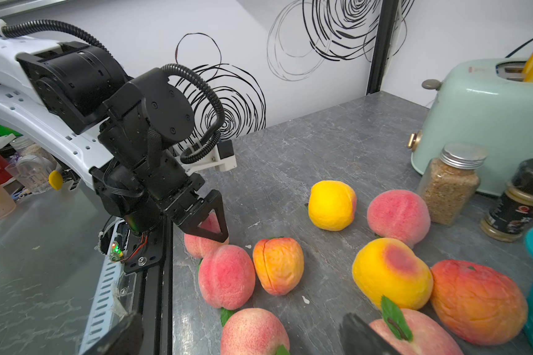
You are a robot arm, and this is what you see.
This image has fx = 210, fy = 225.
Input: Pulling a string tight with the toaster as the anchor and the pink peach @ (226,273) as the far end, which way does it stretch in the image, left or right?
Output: left
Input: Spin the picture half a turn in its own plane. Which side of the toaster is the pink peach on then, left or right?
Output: right
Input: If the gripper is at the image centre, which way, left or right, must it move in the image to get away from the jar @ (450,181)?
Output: left
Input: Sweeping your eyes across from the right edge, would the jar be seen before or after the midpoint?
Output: before
